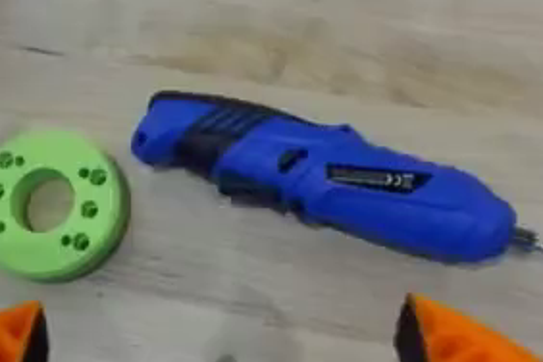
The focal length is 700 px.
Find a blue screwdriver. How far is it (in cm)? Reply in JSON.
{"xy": [287, 164], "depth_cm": 36.5}
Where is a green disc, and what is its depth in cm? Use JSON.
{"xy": [56, 255], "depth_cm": 39.2}
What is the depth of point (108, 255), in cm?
41.1
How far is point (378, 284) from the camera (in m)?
0.386
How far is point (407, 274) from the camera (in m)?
0.385
